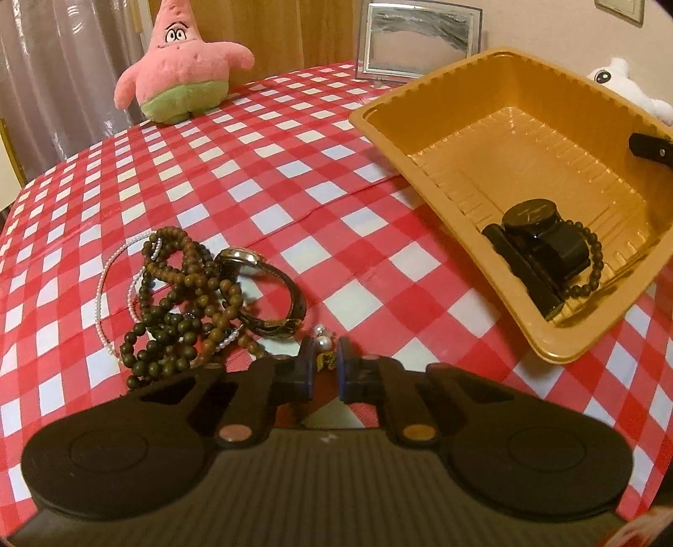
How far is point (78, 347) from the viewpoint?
0.166 meters

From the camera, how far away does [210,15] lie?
0.412m

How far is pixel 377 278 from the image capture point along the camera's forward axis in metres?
0.201

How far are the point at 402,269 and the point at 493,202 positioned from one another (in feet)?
0.344

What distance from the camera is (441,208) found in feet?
0.558

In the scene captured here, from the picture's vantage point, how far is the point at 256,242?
23.3cm

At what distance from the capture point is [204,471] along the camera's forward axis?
4.6 cm

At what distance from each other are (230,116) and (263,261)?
345 millimetres

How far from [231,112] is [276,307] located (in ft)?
1.260

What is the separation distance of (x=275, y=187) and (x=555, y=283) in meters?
0.242

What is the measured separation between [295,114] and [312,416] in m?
0.392

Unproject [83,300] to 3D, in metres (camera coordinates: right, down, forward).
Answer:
(-0.198, 0.027, 0.196)

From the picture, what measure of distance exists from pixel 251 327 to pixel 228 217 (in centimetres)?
12.2

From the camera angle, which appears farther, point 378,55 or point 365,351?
point 378,55

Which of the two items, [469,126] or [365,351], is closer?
[365,351]

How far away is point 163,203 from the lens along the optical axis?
0.917 ft

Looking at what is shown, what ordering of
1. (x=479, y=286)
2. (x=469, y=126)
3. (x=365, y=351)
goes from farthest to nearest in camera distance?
(x=469, y=126) > (x=479, y=286) > (x=365, y=351)

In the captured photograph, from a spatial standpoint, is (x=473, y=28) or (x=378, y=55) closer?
(x=473, y=28)

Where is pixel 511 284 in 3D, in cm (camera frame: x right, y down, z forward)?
(8.7, 0.8, 13.1)

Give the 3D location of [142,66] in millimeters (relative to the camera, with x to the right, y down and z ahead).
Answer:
(-296, -319, 357)

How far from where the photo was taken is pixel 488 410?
0.205 feet

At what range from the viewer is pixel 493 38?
0.392 meters

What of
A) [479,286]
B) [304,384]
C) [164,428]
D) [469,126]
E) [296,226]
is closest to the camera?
[164,428]
